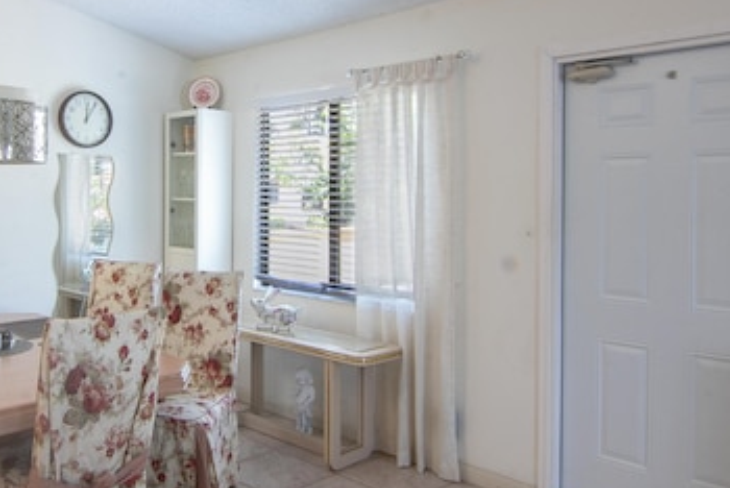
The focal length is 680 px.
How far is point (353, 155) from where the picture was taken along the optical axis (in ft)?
12.8

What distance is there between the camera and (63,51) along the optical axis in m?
3.94

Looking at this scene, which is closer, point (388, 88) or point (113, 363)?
point (113, 363)

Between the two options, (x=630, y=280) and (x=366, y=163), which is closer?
(x=630, y=280)

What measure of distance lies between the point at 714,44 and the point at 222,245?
9.52 feet

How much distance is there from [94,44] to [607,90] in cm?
302

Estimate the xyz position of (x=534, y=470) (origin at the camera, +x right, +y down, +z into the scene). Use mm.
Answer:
(726, 997, 3293)

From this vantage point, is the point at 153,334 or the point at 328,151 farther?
the point at 328,151

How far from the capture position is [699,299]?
295cm

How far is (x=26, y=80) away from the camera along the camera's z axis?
12.3 feet

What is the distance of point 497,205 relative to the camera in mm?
3315

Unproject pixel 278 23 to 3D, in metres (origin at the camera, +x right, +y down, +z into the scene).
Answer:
(-0.51, -1.30, 3.89)

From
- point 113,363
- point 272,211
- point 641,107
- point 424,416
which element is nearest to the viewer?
point 113,363

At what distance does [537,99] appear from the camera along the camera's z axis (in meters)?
3.17

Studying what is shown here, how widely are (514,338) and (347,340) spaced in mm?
891

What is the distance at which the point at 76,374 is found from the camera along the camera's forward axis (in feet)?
6.12

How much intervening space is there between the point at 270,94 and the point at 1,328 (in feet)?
7.14

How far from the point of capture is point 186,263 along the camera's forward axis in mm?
4452

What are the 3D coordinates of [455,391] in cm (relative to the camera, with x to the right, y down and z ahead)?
(41, 70, 346)

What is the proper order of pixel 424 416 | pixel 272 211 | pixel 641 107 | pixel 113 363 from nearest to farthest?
pixel 113 363, pixel 641 107, pixel 424 416, pixel 272 211

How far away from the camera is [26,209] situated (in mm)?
3822

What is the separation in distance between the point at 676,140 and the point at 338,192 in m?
1.75

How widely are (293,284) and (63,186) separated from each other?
157 centimetres
